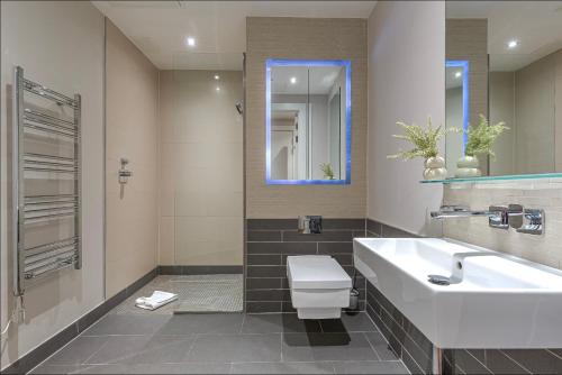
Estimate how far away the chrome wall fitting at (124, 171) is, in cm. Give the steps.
Edges: (124, 158), (124, 184)
Physical size ~ 22.2 cm
Size in the image = 184 - 158 = 26 px
Focal length ~ 340 px
Distance from the camera = focal length * physical size / size in the image = 340 * 22.2 / 26 = 290.3 cm
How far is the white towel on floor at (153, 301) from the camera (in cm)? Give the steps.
Edges: (137, 307), (172, 292)
Physical size ~ 31.2 cm
Size in the image = sqrt((172 - 137)**2 + (307 - 292)**2) = 38 px
Distance from the camera = focal length * physical size / size in the image = 340 * 31.2 / 38 = 279.2 cm
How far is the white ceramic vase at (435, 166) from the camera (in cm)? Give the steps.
Edges: (435, 156), (435, 180)
Physical size ~ 10.7 cm
Size in the image = 180 - 156 = 24 px
Distance from the camera = focal length * physical size / size in the image = 340 * 10.7 / 24 = 151.6 cm
